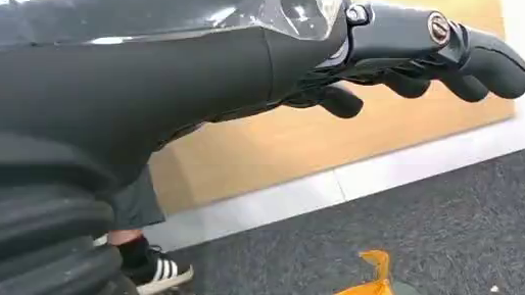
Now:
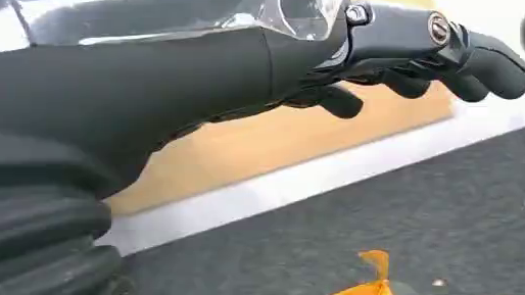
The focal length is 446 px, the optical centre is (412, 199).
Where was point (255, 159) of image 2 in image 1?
[318, 156]
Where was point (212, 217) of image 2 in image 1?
[276, 211]
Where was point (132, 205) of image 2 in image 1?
[203, 197]
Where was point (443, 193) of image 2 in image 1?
[503, 196]
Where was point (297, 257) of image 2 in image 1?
[354, 254]
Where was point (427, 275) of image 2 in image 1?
[483, 279]
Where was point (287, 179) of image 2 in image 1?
[347, 176]
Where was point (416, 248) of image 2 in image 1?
[472, 251]
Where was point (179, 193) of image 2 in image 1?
[246, 187]
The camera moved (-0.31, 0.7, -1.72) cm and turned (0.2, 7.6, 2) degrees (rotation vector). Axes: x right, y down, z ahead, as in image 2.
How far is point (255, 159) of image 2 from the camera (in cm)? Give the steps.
In image 1: (318, 156)
Lens distortion: small
With the camera's turn undone = (318, 156) rotated by (-0.2, -7.6, -2) degrees = (253, 160)
Parallax in x = 253 − 255 = -2 px, too small to triangulate
Estimated depth ≈ 149.5 cm
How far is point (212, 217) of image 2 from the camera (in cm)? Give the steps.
In image 1: (276, 211)
Lens distortion: small
With the camera's turn undone = (276, 211) rotated by (-0.2, -7.6, -2) degrees = (209, 219)
Parallax in x = 209 − 212 = -3 px, too small to triangulate
Estimated depth ≈ 158.8 cm
